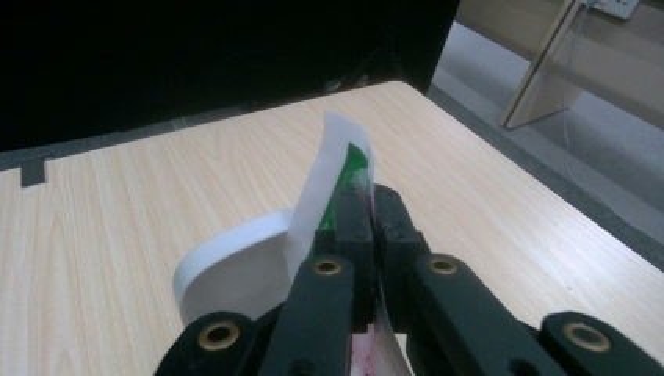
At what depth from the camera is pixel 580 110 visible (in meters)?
1.940

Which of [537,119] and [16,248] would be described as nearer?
[16,248]

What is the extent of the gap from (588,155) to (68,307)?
203.0cm

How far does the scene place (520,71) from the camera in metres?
2.074

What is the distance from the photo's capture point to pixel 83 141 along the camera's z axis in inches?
32.66

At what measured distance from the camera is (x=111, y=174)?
37.9 cm

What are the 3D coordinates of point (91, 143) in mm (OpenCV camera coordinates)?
(-585, -109, 825)

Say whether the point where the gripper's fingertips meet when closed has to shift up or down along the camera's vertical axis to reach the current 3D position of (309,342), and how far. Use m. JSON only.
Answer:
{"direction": "down", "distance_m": 0.017}

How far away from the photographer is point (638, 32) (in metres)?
1.199

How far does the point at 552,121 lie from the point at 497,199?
1.770 metres

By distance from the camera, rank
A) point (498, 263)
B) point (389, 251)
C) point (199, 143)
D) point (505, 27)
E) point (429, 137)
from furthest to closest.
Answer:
point (505, 27) → point (429, 137) → point (199, 143) → point (498, 263) → point (389, 251)

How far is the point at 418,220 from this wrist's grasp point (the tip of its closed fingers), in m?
0.283

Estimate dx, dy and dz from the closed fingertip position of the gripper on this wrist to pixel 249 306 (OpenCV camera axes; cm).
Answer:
(-4.4, 4.5, 3.6)

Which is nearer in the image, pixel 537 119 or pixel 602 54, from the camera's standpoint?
pixel 602 54

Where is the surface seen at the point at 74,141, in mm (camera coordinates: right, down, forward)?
(-621, -112, 816)

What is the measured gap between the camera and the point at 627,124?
1884 millimetres

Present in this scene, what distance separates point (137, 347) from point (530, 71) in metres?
1.751

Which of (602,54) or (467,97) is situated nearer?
(602,54)

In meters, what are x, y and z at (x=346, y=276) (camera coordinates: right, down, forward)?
(0.003, 0.017, 0.067)

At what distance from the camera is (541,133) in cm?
173.6

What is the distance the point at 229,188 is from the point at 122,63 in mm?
568

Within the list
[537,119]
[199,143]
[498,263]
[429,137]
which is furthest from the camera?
[537,119]

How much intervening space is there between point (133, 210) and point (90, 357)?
14.3cm

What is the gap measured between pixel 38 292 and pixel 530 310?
0.432 meters

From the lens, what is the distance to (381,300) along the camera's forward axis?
0.077m

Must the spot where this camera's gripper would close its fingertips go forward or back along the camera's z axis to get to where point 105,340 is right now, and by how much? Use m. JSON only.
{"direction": "forward", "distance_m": 0.149}

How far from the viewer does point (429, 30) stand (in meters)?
1.188
